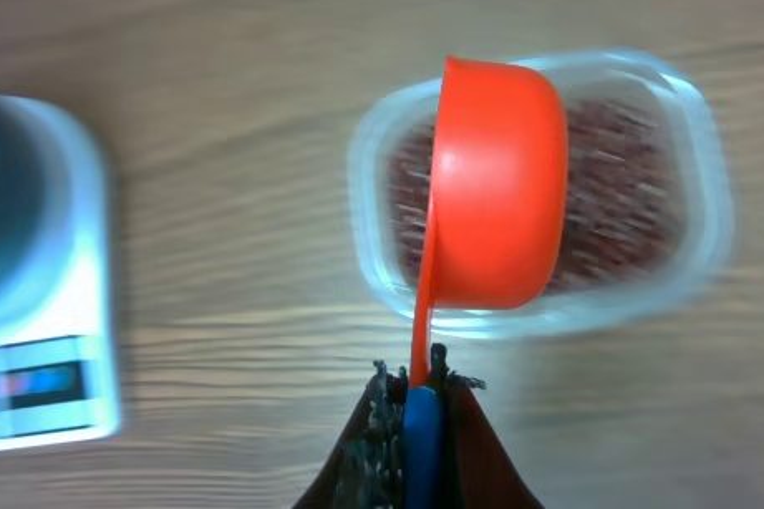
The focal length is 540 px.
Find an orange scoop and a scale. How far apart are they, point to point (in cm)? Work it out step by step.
Orange scoop: pixel (499, 150), depth ≈ 10.3 cm
Scale: pixel (14, 375), depth ≈ 32.3 cm
Difference in the image plane ≈ 29.0 cm
Depth difference = 32.3 - 10.3 = 22.0 cm
Distance = √(difference in the image plane² + depth difference²) = √(29.0² + 22.0²) = 36.4 cm
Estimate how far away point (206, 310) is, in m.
0.33
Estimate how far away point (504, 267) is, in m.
0.11
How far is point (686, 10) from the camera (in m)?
0.31
